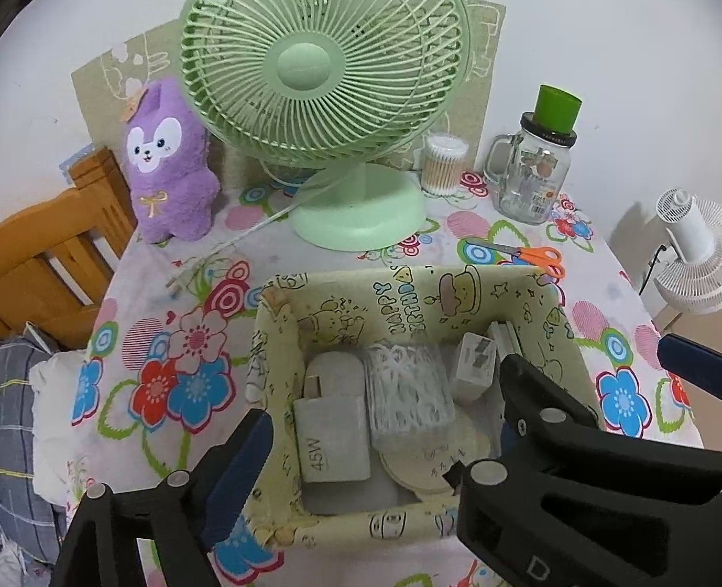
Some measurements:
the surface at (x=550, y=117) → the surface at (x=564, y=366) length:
28 centimetres
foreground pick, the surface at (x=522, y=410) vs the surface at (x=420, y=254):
the surface at (x=522, y=410)
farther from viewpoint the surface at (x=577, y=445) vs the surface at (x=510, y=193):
the surface at (x=510, y=193)
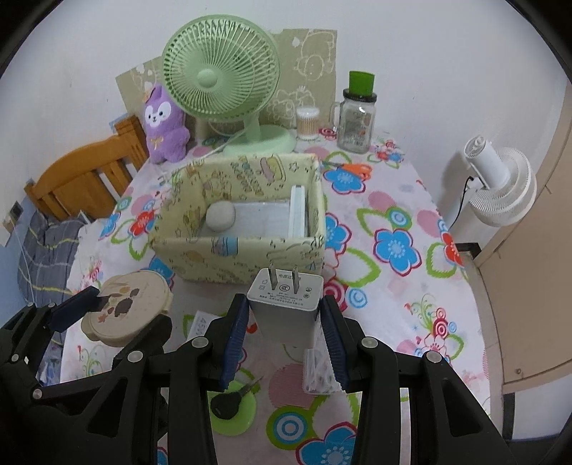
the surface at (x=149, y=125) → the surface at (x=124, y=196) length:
19 centimetres
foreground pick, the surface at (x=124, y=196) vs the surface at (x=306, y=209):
the surface at (x=306, y=209)
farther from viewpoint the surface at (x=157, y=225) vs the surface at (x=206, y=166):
the surface at (x=206, y=166)
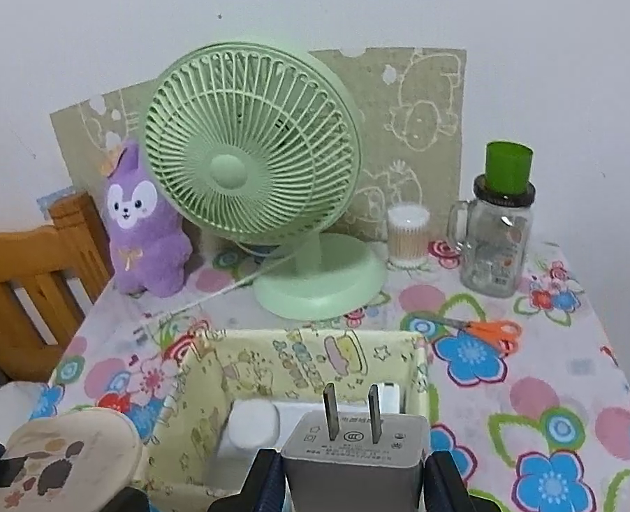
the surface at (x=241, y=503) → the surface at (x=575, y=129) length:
62 centimetres
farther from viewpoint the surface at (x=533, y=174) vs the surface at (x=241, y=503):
the surface at (x=533, y=174)
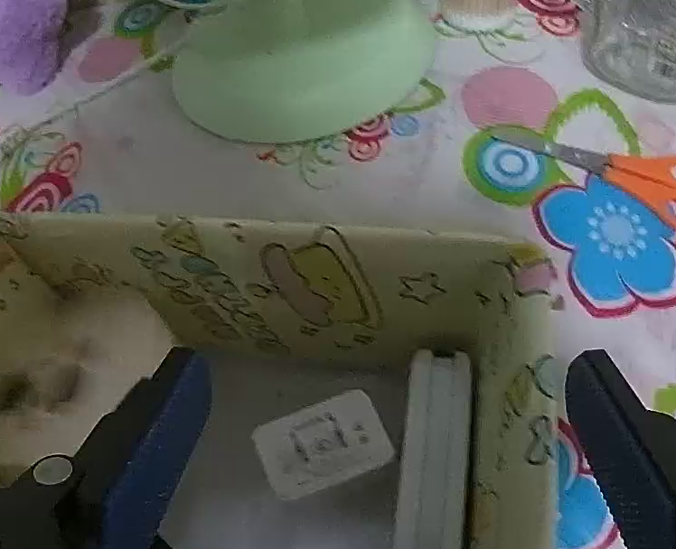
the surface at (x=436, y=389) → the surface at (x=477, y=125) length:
17 centimetres
